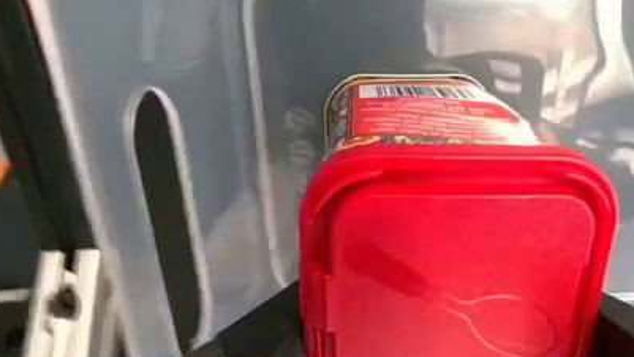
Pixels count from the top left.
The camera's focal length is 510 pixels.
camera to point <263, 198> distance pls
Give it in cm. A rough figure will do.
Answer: about 17 cm
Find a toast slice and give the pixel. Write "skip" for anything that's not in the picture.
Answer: skip
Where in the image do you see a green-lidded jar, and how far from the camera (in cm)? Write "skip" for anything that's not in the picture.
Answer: skip
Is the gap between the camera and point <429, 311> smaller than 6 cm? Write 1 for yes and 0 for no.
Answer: 0
